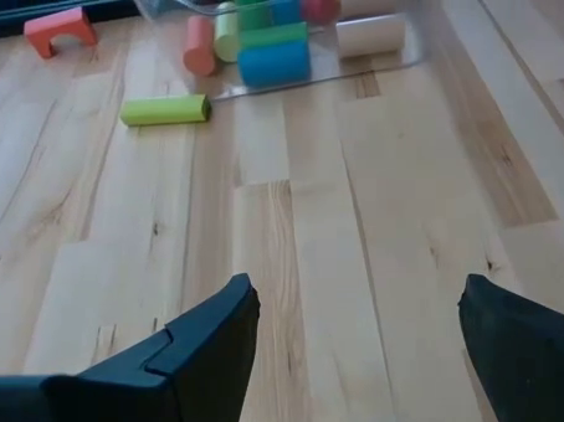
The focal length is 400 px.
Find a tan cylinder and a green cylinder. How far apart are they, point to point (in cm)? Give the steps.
Tan cylinder: at (373, 35), depth ≈ 36.1 cm
Green cylinder: at (276, 35), depth ≈ 36.5 cm
Gap across the image ≈ 8.8 cm
Depth gap = 36.5 − 36.1 = 0.4 cm
Total distance = √(gap across the image² + depth gap²) = √(8.8² + 0.4²) = 8.8 cm
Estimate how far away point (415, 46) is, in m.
0.39
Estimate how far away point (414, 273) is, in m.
0.26
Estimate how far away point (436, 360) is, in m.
0.23
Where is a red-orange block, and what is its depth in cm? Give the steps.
Position in the image: (70, 22)
Opposite edges: (30, 41), (90, 24)
Apparent size = √((90 − 30)² + (41 − 24)²) = 62 px
Actual size ≈ 6.6 cm
Depth = focal length × actual size ÷ apparent size = 400 × 6.6 ÷ 62 = 42.6 cm
